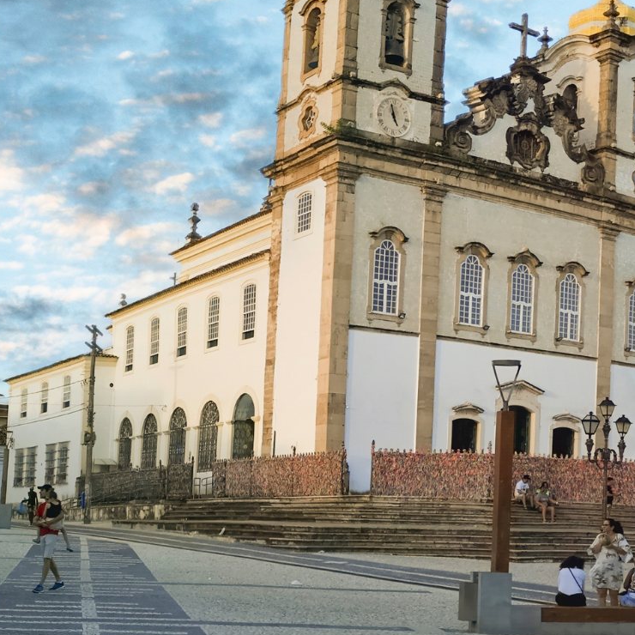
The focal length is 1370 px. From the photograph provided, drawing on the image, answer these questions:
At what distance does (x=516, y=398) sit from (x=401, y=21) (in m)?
12.4

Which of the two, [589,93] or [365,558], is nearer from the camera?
[365,558]

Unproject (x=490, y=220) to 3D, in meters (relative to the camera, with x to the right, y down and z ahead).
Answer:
(5.52, -3.08, 43.50)

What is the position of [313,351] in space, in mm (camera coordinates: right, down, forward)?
(-112, 991, 40203)

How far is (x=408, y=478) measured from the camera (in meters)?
36.7

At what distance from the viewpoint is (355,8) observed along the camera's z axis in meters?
41.1

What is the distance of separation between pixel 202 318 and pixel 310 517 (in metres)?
16.2

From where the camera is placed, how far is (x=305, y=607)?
17.9 meters

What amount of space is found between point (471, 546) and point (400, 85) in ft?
52.4

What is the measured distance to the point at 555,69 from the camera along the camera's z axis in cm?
4961

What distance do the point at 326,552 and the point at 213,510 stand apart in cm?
1006

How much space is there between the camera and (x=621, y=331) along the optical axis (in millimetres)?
46816

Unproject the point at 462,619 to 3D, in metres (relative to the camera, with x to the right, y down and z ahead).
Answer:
(1.71, 3.56, 16.30)

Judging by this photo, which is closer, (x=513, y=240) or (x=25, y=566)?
(x=25, y=566)

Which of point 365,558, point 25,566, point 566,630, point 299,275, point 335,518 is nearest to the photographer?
point 566,630

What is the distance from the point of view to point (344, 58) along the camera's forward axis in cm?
4079

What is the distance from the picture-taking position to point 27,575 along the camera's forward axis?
22.1m

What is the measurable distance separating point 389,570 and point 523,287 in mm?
20032

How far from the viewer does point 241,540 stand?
34850 mm

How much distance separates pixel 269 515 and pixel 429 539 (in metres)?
6.60

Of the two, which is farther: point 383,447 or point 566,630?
point 383,447

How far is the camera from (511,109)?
4490cm

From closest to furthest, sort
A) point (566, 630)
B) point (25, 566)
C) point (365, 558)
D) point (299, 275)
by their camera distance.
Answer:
point (566, 630)
point (25, 566)
point (365, 558)
point (299, 275)
